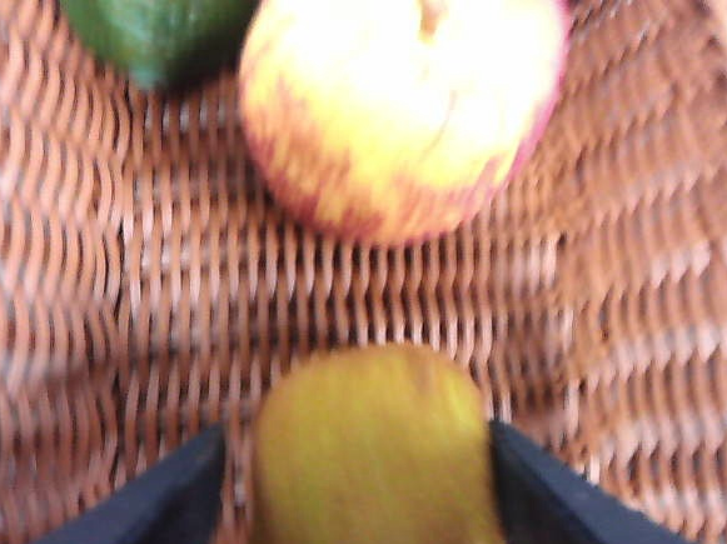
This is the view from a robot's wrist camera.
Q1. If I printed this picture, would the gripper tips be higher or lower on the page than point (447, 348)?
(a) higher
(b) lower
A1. b

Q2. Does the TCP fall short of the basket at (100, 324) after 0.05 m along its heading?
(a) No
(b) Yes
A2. a

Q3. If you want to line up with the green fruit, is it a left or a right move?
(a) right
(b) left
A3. b

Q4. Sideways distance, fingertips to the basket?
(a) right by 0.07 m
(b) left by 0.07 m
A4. b

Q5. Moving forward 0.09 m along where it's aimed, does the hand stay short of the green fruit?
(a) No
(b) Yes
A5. a

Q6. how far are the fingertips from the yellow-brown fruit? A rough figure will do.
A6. 0.02 m

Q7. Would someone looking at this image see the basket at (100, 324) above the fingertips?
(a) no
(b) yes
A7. b

